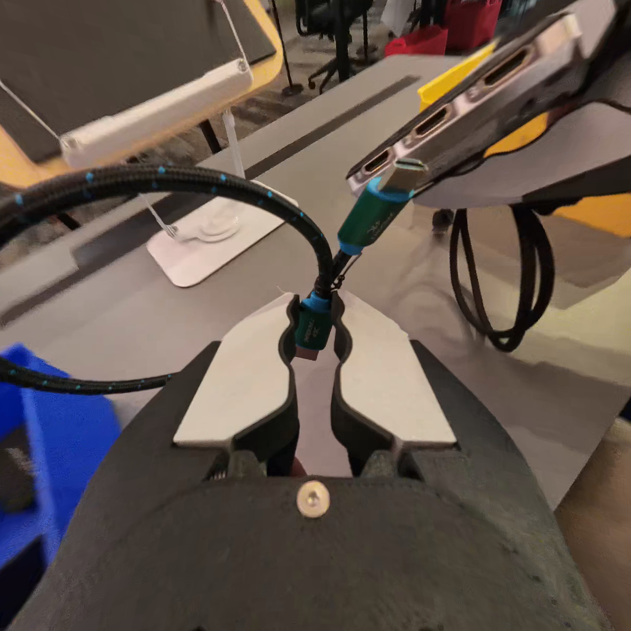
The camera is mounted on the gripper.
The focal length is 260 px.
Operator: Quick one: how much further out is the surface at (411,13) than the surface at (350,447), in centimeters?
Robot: About 260.9 centimetres
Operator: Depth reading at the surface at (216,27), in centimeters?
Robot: About 29.3 centimetres
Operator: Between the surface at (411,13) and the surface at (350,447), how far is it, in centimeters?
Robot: About 415.9 centimetres
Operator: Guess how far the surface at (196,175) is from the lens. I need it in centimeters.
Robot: About 7.2 centimetres
